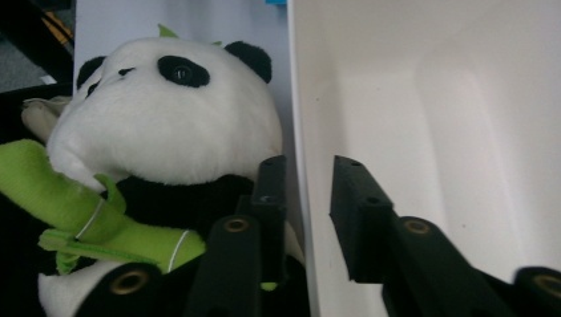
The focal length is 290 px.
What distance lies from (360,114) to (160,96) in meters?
0.16

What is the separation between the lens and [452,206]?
8.48 inches

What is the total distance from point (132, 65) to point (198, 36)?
5.66 inches

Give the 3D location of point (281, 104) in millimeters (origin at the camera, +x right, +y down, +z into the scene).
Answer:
(1, -48, 254)

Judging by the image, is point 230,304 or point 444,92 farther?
point 444,92

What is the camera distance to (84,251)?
111 mm

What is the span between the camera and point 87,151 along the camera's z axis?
0.432 ft

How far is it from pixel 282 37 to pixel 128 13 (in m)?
0.15

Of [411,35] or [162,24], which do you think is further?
[162,24]

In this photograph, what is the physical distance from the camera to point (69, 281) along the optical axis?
0.419 feet

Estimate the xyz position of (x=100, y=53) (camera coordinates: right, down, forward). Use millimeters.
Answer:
(-171, -100, 272)

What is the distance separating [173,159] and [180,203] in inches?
0.84

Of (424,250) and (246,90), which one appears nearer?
(424,250)

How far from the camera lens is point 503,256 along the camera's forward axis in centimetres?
20.4

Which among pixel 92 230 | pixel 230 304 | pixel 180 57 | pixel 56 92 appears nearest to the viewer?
pixel 230 304

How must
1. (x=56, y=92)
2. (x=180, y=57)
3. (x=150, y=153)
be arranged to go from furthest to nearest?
(x=56, y=92) > (x=180, y=57) > (x=150, y=153)

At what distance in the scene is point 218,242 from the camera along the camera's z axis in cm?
6.4

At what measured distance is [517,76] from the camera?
0.21 meters

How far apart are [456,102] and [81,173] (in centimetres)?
26.1

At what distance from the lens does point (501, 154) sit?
8.61 inches

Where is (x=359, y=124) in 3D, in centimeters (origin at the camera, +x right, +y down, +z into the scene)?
(6.4, -2.8, 23.4)

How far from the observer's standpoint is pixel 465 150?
8.80 inches

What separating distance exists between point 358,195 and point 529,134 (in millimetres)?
205
